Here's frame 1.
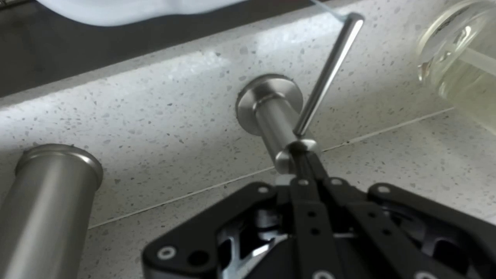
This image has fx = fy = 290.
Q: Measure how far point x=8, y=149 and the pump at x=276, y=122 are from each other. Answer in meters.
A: Roughly 0.175 m.
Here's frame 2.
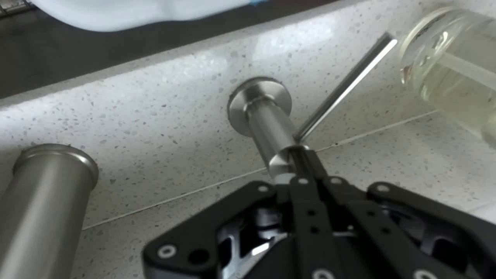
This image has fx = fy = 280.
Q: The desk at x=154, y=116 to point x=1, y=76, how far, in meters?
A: Roughly 0.126 m.
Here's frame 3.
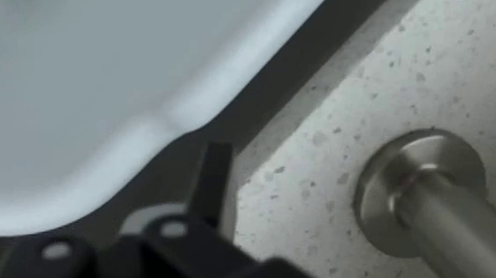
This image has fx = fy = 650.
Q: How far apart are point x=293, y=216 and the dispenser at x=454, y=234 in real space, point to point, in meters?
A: Roughly 0.057 m.
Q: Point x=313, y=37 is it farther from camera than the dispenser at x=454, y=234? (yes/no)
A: Yes.
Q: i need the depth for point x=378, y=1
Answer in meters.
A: Roughly 0.225 m.
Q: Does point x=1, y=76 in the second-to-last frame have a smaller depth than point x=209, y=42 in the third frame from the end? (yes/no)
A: No.
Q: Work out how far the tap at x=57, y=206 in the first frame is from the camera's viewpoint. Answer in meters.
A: Roughly 0.170 m.
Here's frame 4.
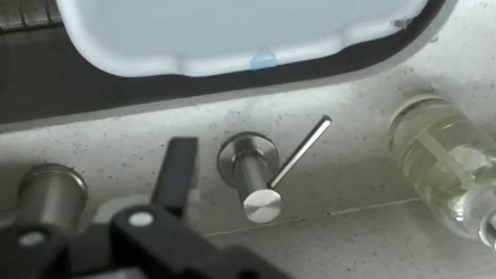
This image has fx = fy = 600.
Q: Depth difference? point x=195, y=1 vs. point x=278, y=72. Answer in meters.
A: Roughly 0.085 m.
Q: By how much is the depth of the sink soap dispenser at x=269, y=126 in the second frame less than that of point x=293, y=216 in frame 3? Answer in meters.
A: 0.045 m.
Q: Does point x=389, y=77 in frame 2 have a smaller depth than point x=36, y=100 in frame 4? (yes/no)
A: Yes.
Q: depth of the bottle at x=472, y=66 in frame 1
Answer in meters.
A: Roughly 0.191 m.
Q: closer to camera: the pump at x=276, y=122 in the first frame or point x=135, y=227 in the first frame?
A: The pump at x=276, y=122 in the first frame.
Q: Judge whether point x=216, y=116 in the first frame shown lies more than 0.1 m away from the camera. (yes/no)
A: Yes.
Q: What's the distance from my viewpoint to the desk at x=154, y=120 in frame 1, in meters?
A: Roughly 0.200 m.
